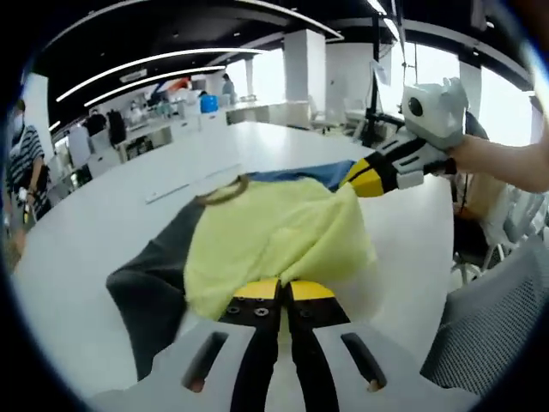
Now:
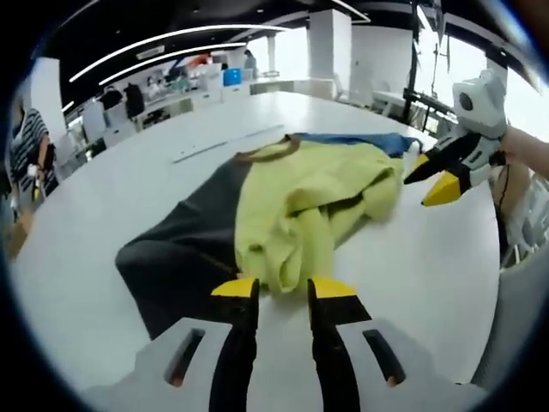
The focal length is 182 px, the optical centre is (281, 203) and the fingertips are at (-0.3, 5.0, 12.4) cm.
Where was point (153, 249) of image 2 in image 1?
[132, 277]
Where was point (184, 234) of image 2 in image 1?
[153, 266]
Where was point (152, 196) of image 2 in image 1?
[130, 233]
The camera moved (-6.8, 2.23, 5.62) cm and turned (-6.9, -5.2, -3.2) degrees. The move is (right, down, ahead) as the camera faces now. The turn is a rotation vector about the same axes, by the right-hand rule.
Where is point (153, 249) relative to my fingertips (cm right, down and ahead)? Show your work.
In image 1: (132, 277)
Lens distortion: too large to triangulate
Depth ≈ 13.4 cm
Right of the camera ≈ -11.9 cm
Down from the camera ≈ 4.3 cm
From the fingertips = (right, down, depth) − fingertips = (-11.9, 4.3, 13.4) − (-0.3, 5.0, 12.4) = (-11.6, -0.7, 1.0) cm
Between the fingers? no
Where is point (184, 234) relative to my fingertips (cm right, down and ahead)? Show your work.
In image 1: (153, 266)
Lens distortion: too large to triangulate
Depth ≈ 17.6 cm
Right of the camera ≈ -10.5 cm
Down from the camera ≈ 3.5 cm
From the fingertips = (right, down, depth) − fingertips = (-10.5, 3.5, 17.6) − (-0.3, 5.0, 12.4) = (-10.2, -1.5, 5.2) cm
Between the fingers? no
